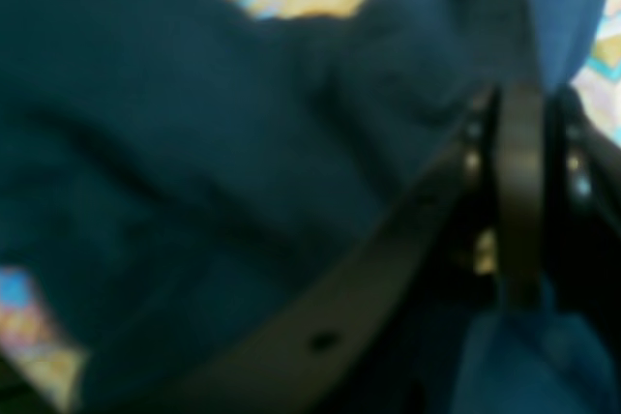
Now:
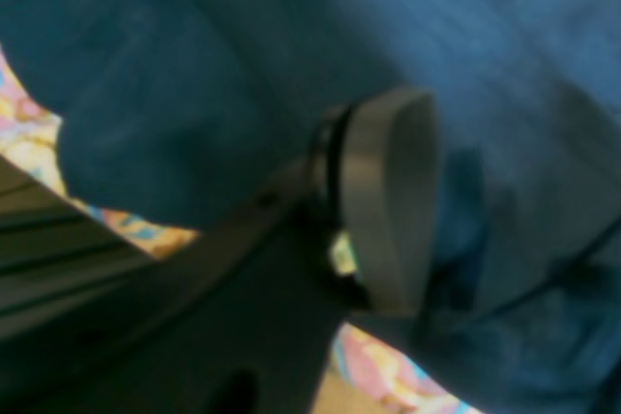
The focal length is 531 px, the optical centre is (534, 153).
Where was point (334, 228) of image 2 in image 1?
on the gripper
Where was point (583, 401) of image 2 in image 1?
out of view
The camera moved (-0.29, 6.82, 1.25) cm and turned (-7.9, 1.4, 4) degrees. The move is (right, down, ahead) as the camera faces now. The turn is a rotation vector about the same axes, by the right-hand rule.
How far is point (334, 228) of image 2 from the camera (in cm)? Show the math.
Same point in image 1: it moves with the camera, so can't triangulate
Depth ≈ 8.5 cm
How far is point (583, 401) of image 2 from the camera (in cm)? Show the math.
Same point in image 1: out of view, so can't triangulate
Depth ≈ 16.3 cm
